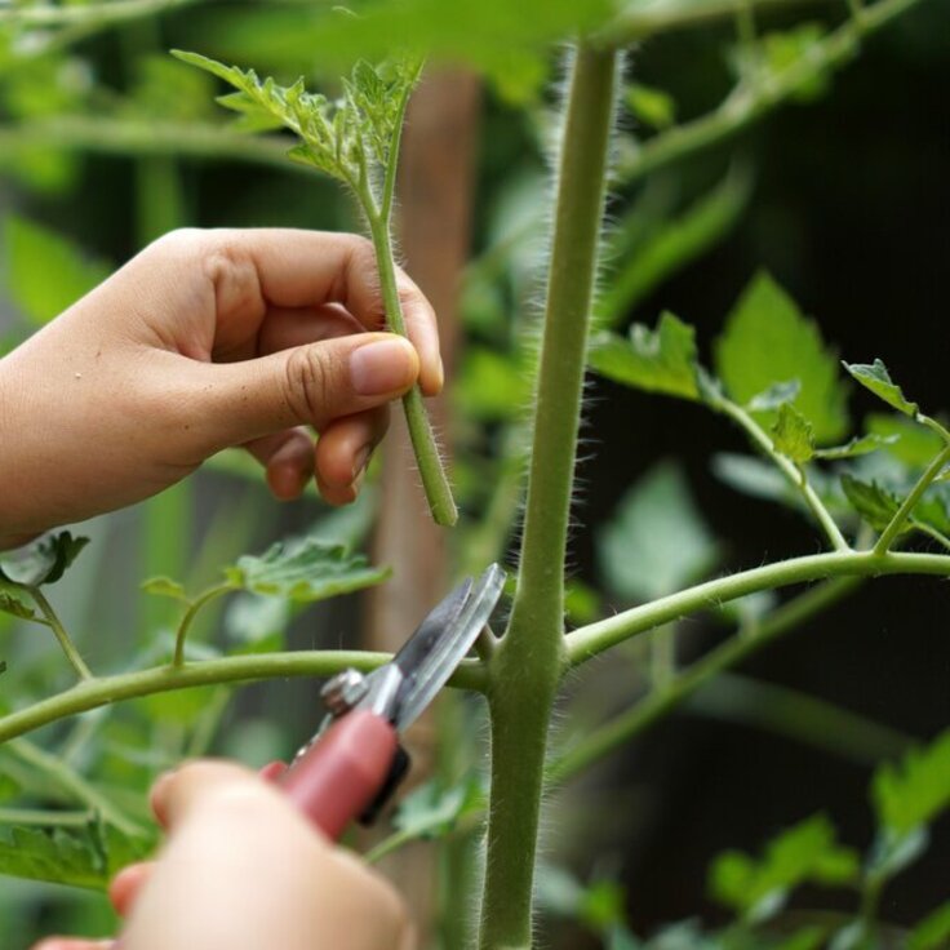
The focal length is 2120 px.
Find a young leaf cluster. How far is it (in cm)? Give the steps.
Position in the image: (325, 120)
Opposite edges: (176, 56), (398, 138)
Size in pixels = √((398 − 176)² + (138 − 56)²) = 237 px
Physical size ≈ 6.7 cm
Distance from the camera = focal length × physical size ÷ size in pixels = 2120 × 6.7 ÷ 237 = 59.9 cm
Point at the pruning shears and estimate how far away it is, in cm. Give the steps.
Position in the image: (382, 714)
Opposite edges: (305, 812), (496, 564)
Size in pixels = √((496 − 305)² + (812 − 564)²) = 313 px
Physical size ≈ 8.4 cm
Distance from the camera = focal length × physical size ÷ size in pixels = 2120 × 8.4 ÷ 313 = 56.9 cm
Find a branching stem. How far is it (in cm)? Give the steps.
Position in the image: (413, 395)
Opposite edges: (374, 214), (444, 524)
Size in pixels = √((444 − 374)² + (524 − 214)²) = 318 px
Physical size ≈ 9.0 cm
Distance from the camera = focal length × physical size ÷ size in pixels = 2120 × 9.0 ÷ 318 = 60.0 cm
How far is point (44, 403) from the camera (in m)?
0.659
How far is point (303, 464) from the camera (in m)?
0.717
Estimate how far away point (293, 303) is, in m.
0.713
